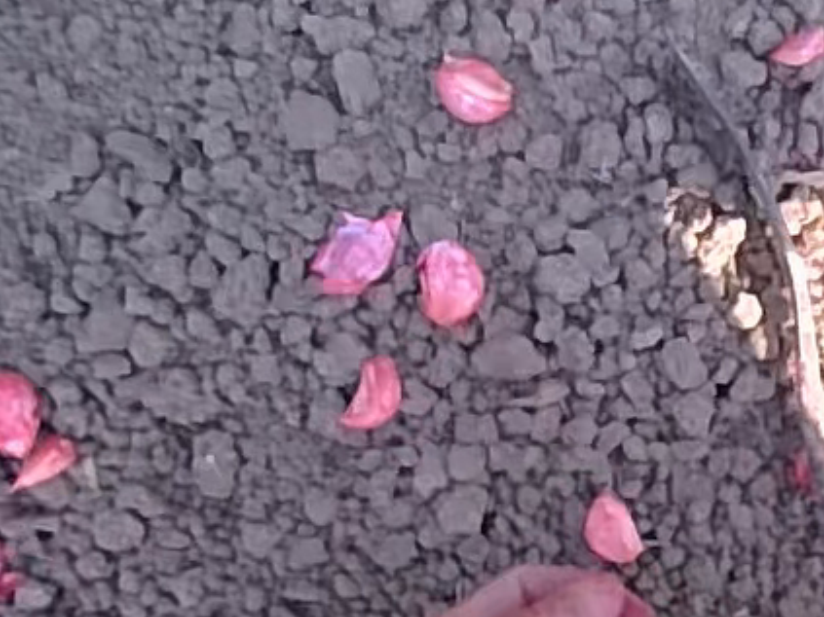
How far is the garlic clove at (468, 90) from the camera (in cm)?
43.3
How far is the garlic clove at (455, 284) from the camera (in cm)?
44.0
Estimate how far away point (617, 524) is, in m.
0.448
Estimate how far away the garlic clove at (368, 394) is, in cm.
45.1
